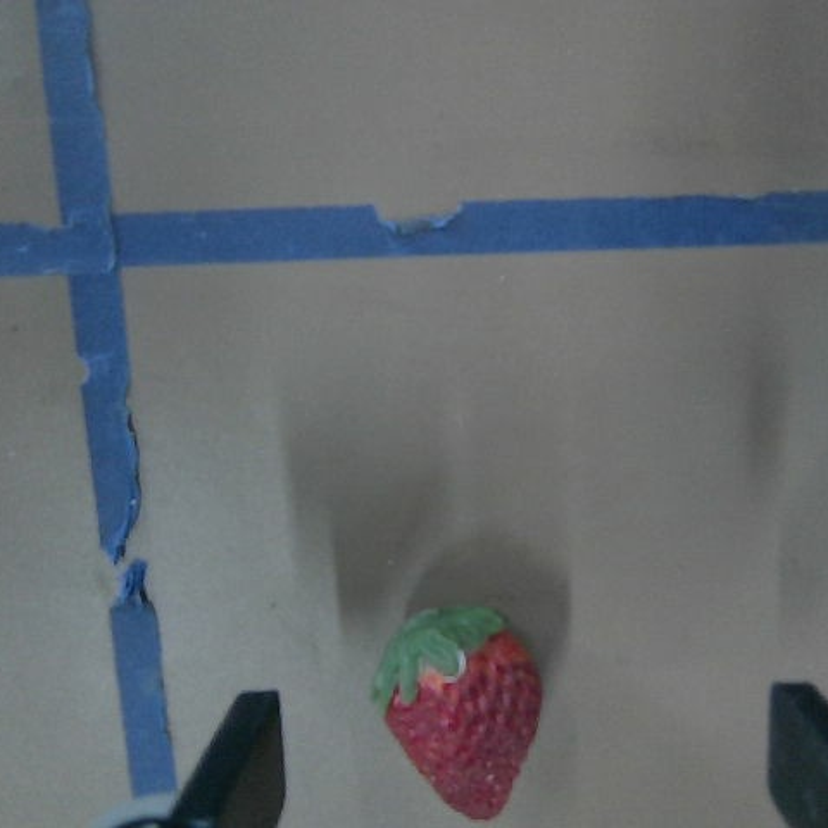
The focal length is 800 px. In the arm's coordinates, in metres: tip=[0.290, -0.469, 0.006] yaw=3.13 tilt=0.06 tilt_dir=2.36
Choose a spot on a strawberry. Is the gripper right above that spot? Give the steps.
Strawberry: pixel (463, 711)
Where the gripper would land: (520, 704)
Offset right in the picture ≈ -0.012 m
Offset up in the picture ≈ 0.008 m
Picture right, in the arm's axes = (cos(yaw), sin(yaw)) = (cos(3.13), sin(3.13)) = (-1.000, 0.012)
Picture up, in the arm's axes = (-sin(yaw), cos(yaw)) = (-0.012, -1.000)
Move = offset right × picture right + offset up × picture up = -0.012 × (-1.000, 0.012) + 0.008 × (-0.012, -1.000) = (0.012, -0.008) m
New position = tip + move = (0.290, -0.469) + (0.012, -0.008) = (0.302, -0.477) m
Distance to move = √(0.012² + (-0.008)²) = 0.014 m
Lined up (within 0.02 m)? 0.014 < 0.02, so yes
